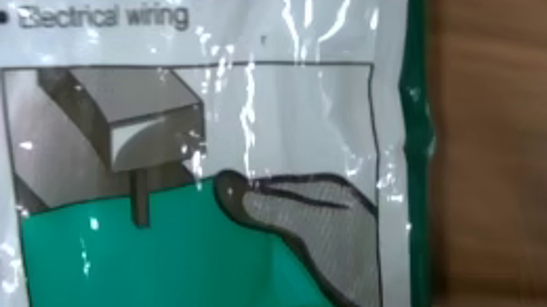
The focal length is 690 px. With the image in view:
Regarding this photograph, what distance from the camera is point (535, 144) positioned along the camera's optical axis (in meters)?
0.102

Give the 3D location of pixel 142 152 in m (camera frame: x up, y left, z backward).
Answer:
(0.000, 0.018, -0.099)

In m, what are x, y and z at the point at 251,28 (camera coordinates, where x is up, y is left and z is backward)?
(0.018, 0.003, -0.097)

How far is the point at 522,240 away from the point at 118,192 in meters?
0.062

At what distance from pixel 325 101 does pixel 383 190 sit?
0.62 inches

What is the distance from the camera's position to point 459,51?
0.328ft

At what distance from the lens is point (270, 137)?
0.098 metres

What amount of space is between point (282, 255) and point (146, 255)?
0.019 m

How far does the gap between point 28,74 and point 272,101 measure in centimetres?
3.3

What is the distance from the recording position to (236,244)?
3.92 inches

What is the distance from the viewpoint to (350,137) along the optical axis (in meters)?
0.099

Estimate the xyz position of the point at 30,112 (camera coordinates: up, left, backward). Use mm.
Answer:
(6, 32, -99)

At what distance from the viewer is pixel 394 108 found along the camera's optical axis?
99 millimetres

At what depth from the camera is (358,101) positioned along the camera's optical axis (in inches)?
3.88

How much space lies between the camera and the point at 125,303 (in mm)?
100

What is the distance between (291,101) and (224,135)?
0.035 feet

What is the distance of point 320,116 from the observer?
0.098 meters
